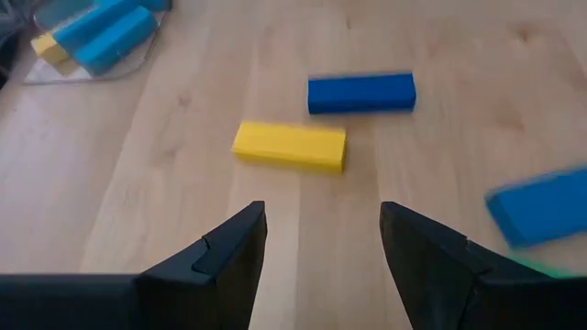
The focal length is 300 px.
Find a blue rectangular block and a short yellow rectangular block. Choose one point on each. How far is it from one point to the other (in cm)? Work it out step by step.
Blue rectangular block: at (360, 93), depth ≈ 19.8 cm
Short yellow rectangular block: at (289, 146), depth ≈ 18.9 cm
Gap across the image ≈ 5.9 cm
Depth gap = 19.8 − 18.9 = 0.9 cm
Straight-line distance = √(gap across the image² + depth gap²) = √(5.9² + 0.9²) = 6.0 cm
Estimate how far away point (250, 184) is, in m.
0.20
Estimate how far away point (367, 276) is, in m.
0.16
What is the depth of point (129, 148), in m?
0.23
